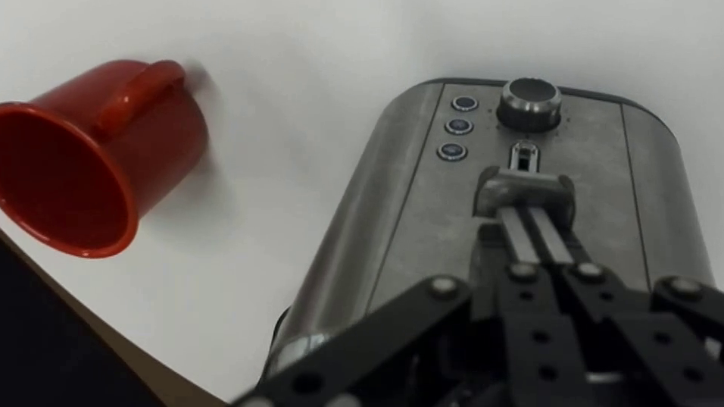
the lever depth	7 in
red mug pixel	<152, 139>
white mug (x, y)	Can't see any white mug
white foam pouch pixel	No white foam pouch in this image
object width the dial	1 in
